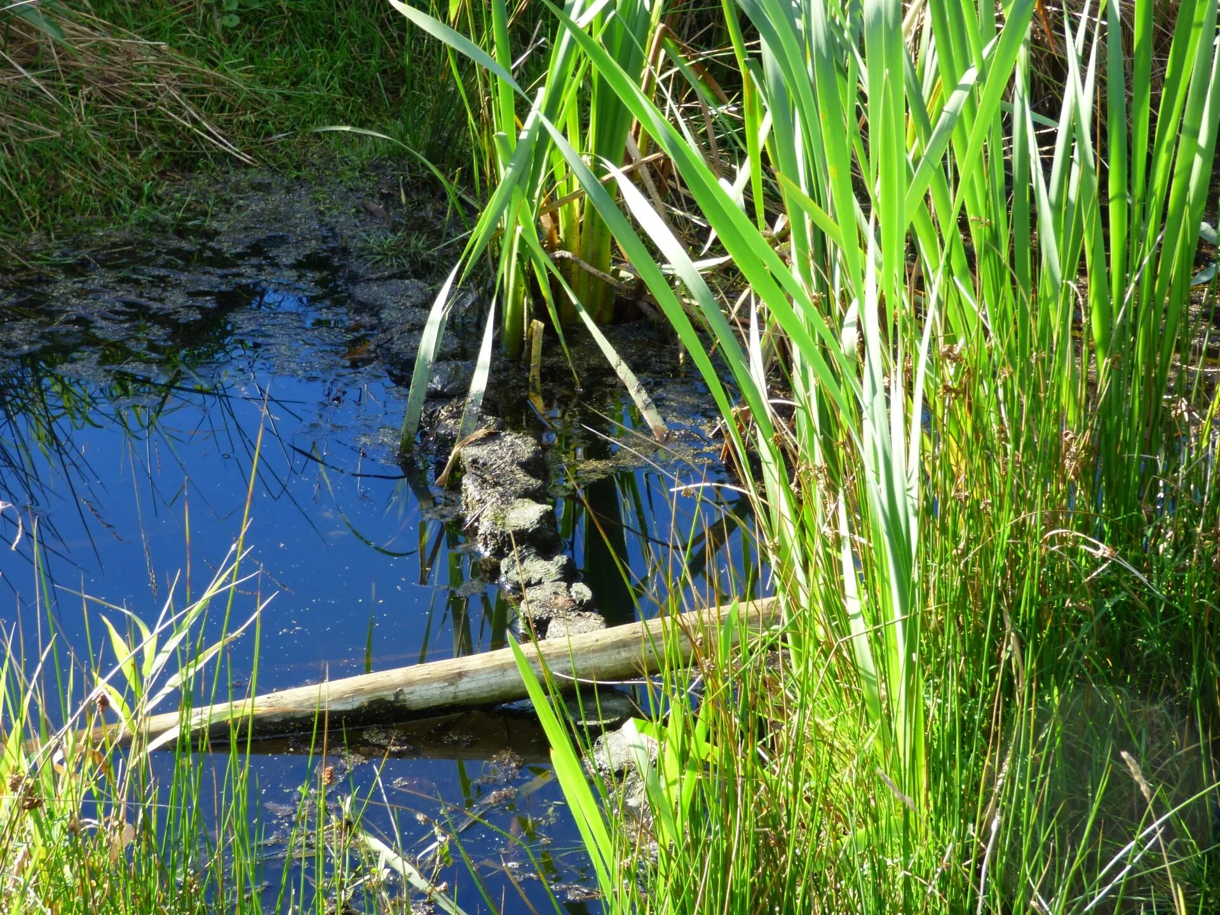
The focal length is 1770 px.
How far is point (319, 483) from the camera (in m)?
4.05
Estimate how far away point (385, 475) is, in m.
4.13
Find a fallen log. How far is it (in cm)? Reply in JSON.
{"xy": [457, 676], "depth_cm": 322.8}
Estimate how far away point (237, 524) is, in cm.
381.9
